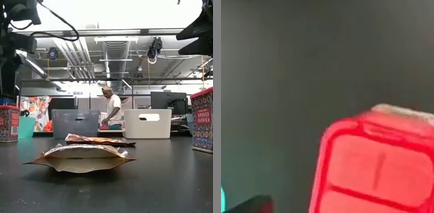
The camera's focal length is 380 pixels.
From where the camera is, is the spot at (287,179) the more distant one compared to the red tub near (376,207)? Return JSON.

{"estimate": true}

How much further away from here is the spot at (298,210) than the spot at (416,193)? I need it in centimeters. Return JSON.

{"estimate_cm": 10.8}

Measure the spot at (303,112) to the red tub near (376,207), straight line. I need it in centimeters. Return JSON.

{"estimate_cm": 10.8}

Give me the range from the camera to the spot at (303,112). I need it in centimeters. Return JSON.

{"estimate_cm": 23.0}

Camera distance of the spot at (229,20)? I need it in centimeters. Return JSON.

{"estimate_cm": 24.0}

